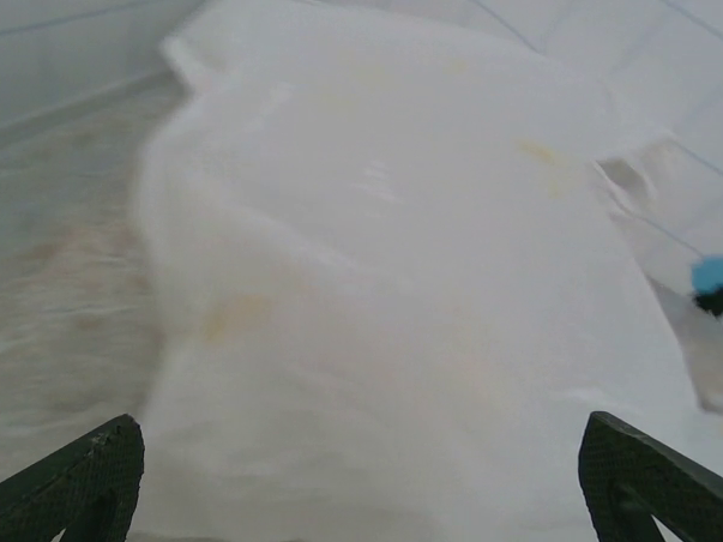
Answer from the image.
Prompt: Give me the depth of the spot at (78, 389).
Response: 197 mm

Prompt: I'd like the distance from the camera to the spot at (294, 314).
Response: 256 mm

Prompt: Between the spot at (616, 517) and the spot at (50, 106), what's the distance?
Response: 412 mm

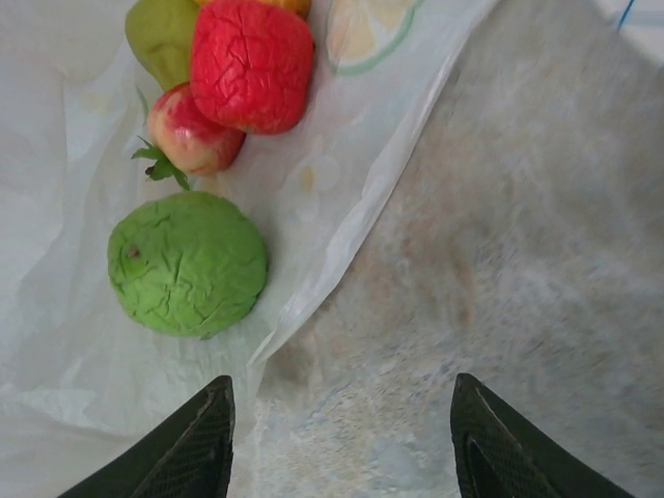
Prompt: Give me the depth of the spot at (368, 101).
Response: 172 mm

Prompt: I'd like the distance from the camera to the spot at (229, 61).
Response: 173 mm

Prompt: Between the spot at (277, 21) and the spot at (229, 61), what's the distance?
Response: 28 mm

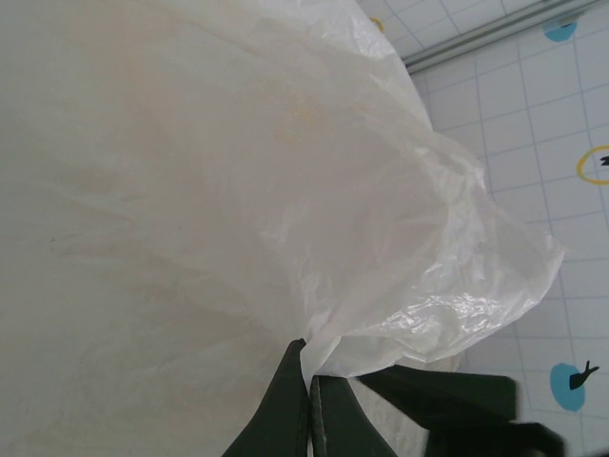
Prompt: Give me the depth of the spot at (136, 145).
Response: 244 mm

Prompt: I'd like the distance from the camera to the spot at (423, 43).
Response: 741 mm

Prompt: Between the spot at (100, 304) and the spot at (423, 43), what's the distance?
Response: 762 mm

